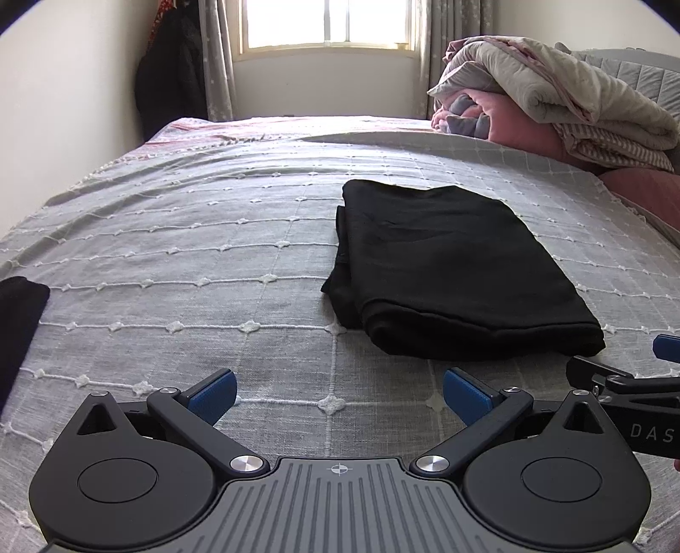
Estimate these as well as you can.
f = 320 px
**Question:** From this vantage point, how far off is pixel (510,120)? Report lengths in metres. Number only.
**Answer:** 0.700

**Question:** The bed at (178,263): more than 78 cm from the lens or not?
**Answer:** No

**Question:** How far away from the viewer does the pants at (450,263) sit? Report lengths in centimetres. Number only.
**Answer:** 27.2

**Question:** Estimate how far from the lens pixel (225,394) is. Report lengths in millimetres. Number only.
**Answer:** 122

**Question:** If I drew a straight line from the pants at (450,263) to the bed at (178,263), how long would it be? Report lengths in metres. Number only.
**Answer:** 0.293

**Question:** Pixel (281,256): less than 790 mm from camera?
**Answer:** Yes

